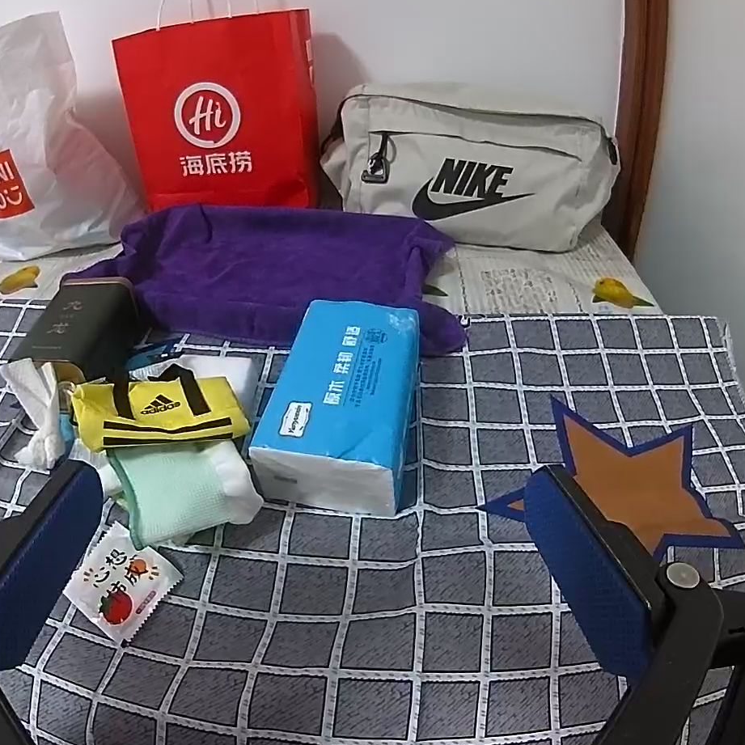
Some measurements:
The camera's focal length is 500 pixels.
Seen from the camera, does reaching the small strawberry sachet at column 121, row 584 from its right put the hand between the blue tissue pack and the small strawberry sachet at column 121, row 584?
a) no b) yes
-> b)
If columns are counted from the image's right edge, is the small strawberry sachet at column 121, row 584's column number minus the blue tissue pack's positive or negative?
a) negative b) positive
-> b)
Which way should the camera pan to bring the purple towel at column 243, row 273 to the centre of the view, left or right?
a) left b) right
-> a)
